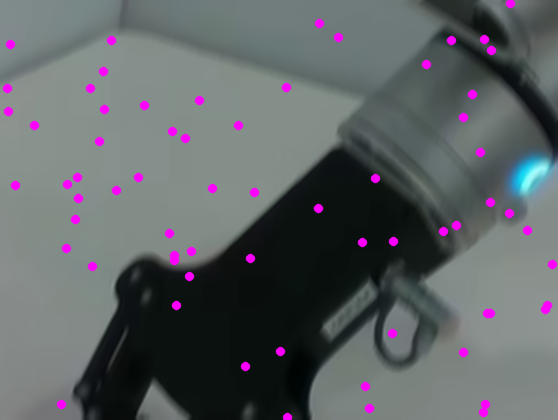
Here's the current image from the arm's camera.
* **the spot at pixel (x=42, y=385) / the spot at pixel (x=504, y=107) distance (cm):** 21.6
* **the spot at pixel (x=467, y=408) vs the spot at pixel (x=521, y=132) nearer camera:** spot at pixel (x=521, y=132)
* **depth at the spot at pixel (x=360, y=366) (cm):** 57.2
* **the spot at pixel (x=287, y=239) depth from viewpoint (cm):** 40.3
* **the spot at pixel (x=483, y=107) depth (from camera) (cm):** 40.7
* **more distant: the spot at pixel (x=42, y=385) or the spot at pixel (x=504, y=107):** spot at pixel (x=42, y=385)
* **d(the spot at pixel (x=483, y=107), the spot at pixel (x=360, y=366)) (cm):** 19.7
